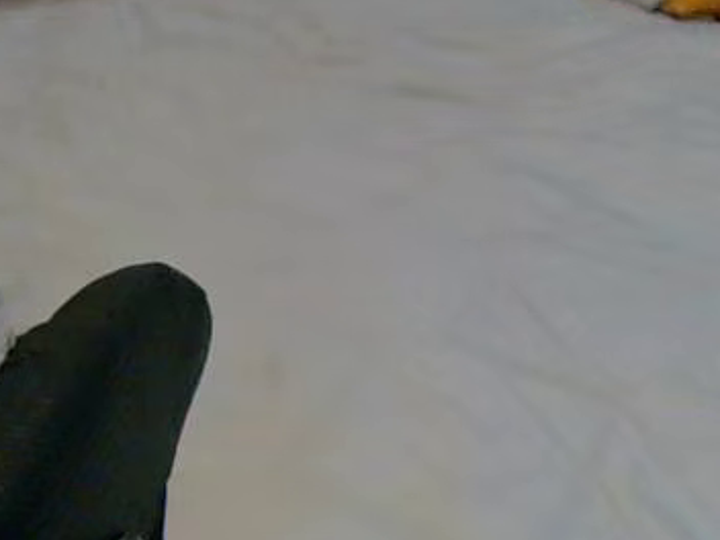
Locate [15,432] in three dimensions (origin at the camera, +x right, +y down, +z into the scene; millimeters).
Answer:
(-27, 13, 67)

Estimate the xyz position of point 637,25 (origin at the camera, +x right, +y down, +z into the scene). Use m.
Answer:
(0.268, -0.236, 0.793)

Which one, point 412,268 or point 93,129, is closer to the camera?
point 412,268

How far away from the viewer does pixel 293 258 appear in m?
0.511

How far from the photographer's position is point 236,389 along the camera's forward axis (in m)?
0.412

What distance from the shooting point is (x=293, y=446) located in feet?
1.232

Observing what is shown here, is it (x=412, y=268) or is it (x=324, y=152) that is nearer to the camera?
(x=412, y=268)

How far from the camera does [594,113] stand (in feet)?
2.104

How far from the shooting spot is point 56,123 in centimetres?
74.2

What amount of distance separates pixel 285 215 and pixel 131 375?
1.577ft

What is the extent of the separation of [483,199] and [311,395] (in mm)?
208

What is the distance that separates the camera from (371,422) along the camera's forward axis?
38.5cm

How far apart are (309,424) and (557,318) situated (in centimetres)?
14.3

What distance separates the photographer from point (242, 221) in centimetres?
55.5

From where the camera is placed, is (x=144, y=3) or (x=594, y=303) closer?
(x=594, y=303)

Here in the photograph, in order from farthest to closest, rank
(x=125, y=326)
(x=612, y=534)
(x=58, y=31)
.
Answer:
(x=58, y=31) → (x=612, y=534) → (x=125, y=326)

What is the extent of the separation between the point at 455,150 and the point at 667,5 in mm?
358

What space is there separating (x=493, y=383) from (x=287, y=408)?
0.099 metres

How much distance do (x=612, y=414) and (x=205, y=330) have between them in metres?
0.307

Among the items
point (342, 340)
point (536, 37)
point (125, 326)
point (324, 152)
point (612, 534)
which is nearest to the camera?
point (125, 326)

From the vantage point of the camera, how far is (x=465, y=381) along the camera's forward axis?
1.321 ft

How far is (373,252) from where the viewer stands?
20.03 inches

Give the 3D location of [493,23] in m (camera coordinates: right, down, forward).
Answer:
(0.136, -0.250, 0.841)
